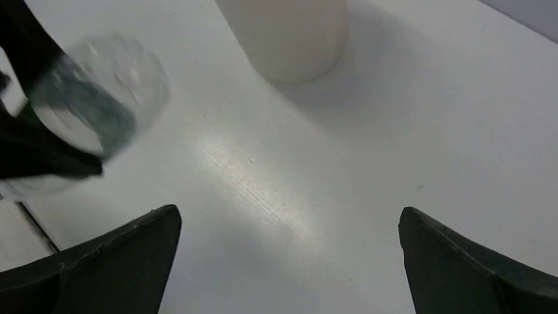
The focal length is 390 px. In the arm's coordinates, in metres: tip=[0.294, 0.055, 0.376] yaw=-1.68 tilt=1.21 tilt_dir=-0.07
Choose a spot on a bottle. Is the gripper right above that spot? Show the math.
Bottle: pixel (103, 94)
Where the gripper would land: (330, 276)
Error right in the picture: about -0.131 m
Error up in the picture: about 0.093 m
Picture right, in the arm's axes = (cos(yaw), sin(yaw)) = (cos(-1.68), sin(-1.68)) = (-0.109, -0.994)
Picture up, in the arm's axes = (-sin(yaw), cos(yaw)) = (0.994, -0.109)
Move = error right * picture right + error up * picture up = -0.131 * (-0.109, -0.994) + 0.093 * (0.994, -0.109) = (0.107, 0.120) m
New position = tip + move = (0.294, 0.055) + (0.107, 0.120) = (0.401, 0.175) m
Distance to move = sqrt(0.107^2 + 0.120^2) = 0.161 m
Lined up (within 0.02 m)? 0.161 >= 0.02, so no
